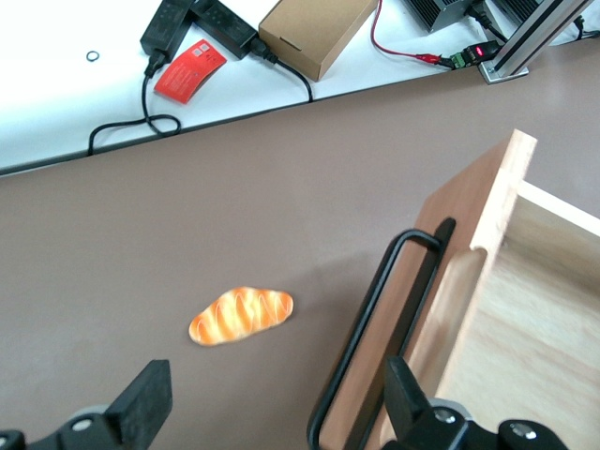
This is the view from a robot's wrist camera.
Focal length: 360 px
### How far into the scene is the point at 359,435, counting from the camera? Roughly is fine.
21 cm.

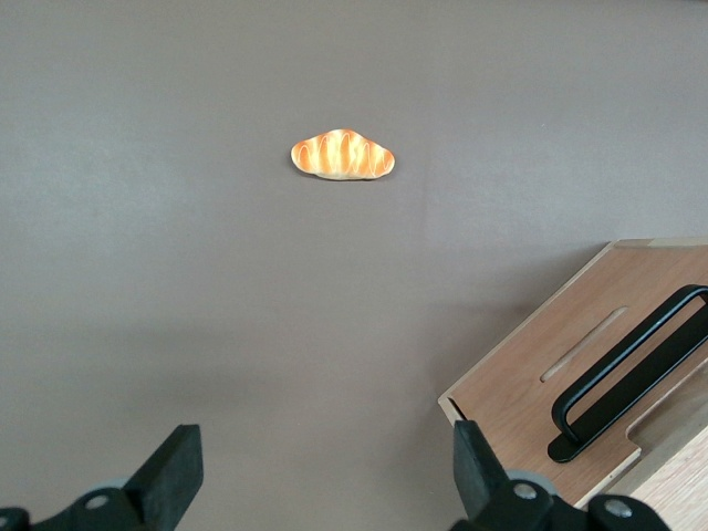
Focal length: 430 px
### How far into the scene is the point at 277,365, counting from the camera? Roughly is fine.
59 cm.

